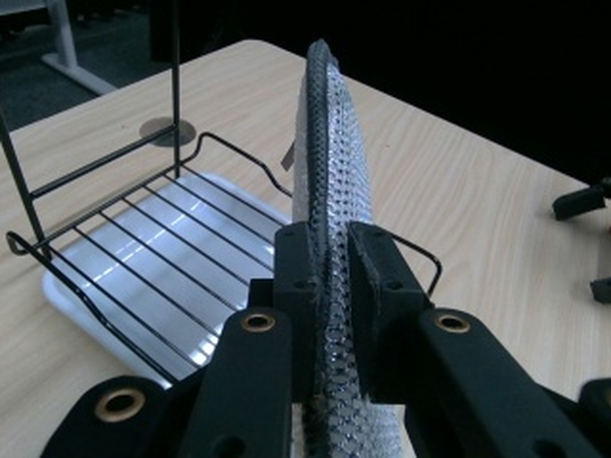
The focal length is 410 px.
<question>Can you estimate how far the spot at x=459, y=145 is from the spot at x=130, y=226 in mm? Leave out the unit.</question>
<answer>355</answer>
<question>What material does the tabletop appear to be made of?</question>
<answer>The tabletop appears to be made of light-coloured wood or a wood-effect laminate.</answer>
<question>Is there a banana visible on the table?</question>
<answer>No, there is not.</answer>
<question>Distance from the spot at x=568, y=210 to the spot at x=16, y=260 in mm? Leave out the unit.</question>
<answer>445</answer>
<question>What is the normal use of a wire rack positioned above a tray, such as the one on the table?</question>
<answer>It is normally used to hold items, such as dishes, while the tray beneath catches drips.</answer>
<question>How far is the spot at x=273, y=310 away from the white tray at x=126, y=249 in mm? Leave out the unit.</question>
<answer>218</answer>
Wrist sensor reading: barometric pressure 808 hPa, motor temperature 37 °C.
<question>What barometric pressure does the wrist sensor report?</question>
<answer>The wrist sensor reports a barometric pressure of 808 hPa.</answer>
